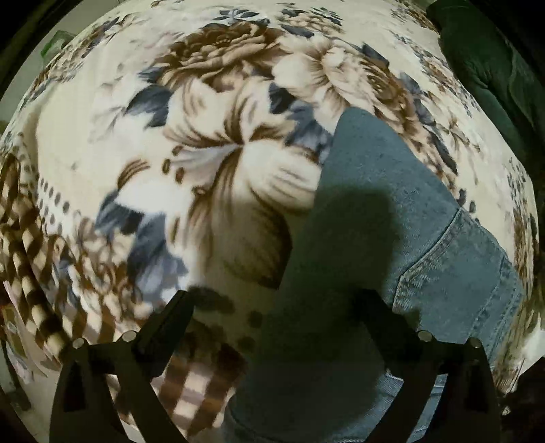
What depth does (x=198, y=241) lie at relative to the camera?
0.394 feet

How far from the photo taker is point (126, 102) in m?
0.13

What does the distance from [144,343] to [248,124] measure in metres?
0.15

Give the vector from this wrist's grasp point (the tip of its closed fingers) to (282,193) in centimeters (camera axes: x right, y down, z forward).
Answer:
(0.5, -5.9, 0.1)

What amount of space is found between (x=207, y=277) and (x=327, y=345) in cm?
8.4

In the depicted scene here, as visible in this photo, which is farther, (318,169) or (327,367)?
(318,169)

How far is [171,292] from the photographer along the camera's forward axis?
11.2cm

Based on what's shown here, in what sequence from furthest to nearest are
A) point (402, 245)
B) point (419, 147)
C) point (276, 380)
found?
point (419, 147) > point (402, 245) > point (276, 380)

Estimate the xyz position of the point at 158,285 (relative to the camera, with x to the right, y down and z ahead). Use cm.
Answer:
(-7.2, 3.4, 11.2)

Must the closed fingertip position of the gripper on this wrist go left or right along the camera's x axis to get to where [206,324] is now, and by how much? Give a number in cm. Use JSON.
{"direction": "left", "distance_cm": 4.1}

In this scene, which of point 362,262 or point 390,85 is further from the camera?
point 390,85

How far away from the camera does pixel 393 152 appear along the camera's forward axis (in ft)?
0.47

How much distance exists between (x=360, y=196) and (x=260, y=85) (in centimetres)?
12.4

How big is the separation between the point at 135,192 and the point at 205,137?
0.06 m

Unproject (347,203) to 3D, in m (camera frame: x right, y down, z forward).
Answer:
(0.049, -0.018, 0.132)

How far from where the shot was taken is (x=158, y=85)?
136mm

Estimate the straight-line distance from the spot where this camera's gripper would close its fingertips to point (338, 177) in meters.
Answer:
0.09

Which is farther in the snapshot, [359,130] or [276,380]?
[359,130]

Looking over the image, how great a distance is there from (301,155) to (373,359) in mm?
149

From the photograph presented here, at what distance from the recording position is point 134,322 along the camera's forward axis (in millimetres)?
104

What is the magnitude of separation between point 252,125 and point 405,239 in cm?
13.8

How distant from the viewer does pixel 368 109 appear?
0.518 feet

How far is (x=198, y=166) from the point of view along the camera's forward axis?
0.13 meters

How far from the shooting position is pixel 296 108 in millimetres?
146

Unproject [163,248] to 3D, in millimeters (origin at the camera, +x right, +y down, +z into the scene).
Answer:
(-69, 11, 116)

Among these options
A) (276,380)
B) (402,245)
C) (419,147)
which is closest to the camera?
(276,380)

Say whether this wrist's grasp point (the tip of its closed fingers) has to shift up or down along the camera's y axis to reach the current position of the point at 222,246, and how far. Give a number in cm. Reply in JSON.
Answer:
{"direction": "up", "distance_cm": 2.5}
